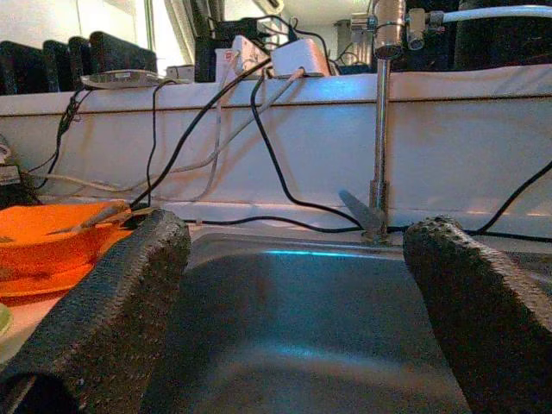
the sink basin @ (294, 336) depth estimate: 48 cm
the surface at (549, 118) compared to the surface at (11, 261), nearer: the surface at (11, 261)
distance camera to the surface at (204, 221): 59 cm
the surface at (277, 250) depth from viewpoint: 48 cm
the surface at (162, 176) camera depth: 52 cm
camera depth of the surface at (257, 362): 47 cm
